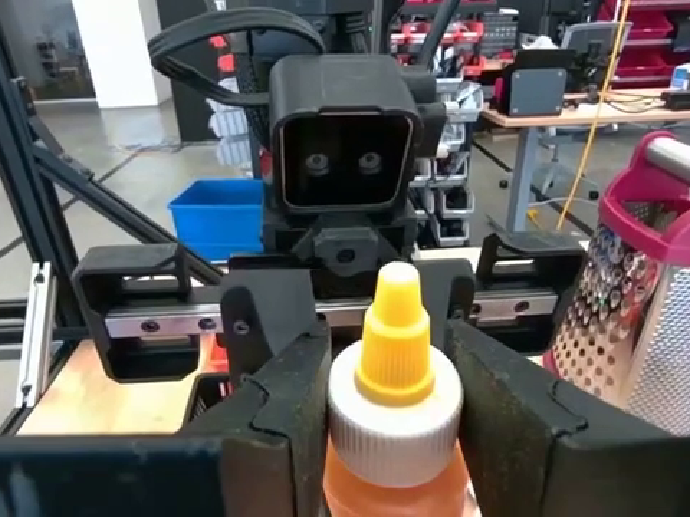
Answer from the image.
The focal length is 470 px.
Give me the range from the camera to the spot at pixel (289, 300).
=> approximately 14.5 centimetres
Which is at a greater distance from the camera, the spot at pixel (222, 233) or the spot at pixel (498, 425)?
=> the spot at pixel (222, 233)
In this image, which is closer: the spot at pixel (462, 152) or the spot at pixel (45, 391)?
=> the spot at pixel (45, 391)
